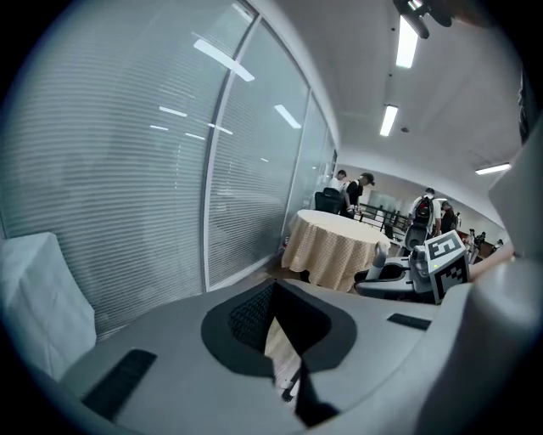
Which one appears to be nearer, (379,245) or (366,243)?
(379,245)

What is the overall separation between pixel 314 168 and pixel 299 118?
38.03 inches

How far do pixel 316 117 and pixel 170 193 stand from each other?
2.051 metres

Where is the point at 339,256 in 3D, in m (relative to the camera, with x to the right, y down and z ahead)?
(0.503, 0.296, 0.871)

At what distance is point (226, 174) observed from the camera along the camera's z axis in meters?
0.785

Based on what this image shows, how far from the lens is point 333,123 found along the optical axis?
2278 millimetres

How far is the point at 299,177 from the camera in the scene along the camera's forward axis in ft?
5.538

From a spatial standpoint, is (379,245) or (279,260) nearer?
(379,245)

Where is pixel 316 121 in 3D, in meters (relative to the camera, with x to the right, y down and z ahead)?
(0.650, -1.423, 1.596)

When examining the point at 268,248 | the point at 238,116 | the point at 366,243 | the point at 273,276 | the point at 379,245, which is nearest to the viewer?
the point at 379,245

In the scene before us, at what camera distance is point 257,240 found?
1.330 meters

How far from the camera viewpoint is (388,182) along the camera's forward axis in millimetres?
3038

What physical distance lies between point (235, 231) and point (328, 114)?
2615 millimetres

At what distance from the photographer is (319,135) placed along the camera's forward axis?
6.097ft

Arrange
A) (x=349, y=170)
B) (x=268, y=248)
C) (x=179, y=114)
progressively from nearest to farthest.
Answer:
(x=179, y=114) → (x=268, y=248) → (x=349, y=170)

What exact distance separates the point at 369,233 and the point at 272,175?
3.517 ft

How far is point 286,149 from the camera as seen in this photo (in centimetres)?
122.8

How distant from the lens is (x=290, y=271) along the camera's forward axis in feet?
4.892

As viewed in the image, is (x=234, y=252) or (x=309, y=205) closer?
(x=234, y=252)

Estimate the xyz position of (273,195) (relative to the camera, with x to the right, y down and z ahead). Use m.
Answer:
(0.013, -0.215, 1.315)

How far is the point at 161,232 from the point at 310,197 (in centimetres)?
221.8

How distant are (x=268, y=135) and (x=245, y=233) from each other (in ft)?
2.859

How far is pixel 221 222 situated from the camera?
0.875 metres
